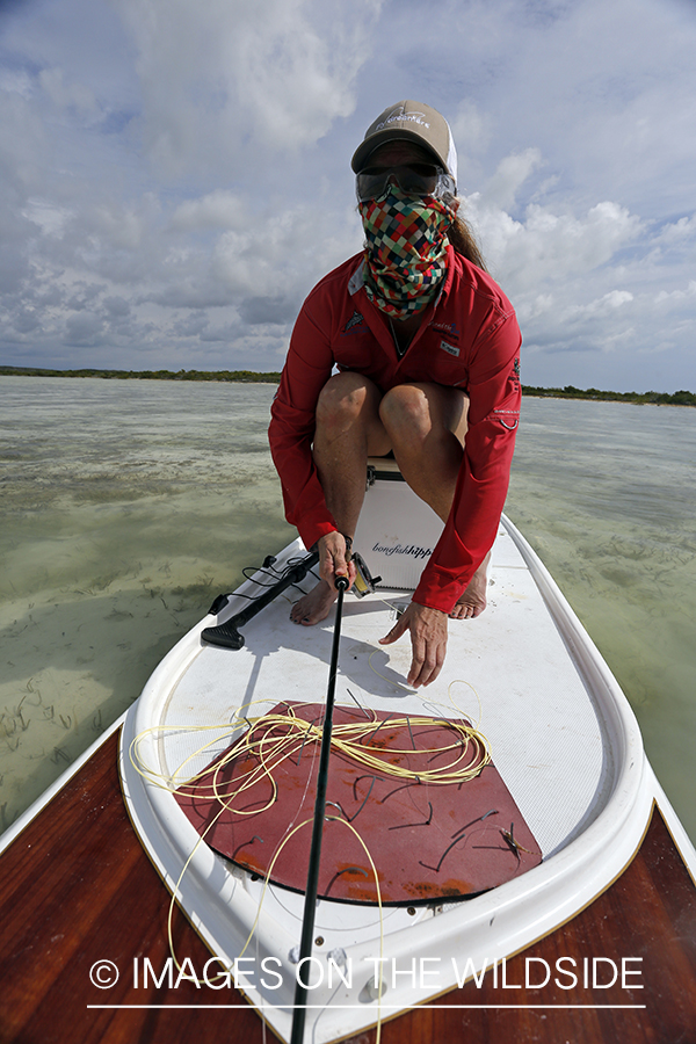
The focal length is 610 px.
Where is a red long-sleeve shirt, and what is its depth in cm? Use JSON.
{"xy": [432, 355], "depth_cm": 117.8}
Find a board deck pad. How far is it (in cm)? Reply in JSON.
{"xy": [370, 806], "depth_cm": 78.4}
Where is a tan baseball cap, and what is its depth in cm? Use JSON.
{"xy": [410, 130], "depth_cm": 100.1}
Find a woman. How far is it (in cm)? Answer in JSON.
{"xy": [404, 384], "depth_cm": 118.0}
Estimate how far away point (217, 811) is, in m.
0.774
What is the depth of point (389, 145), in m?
1.037
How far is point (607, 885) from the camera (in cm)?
70.4
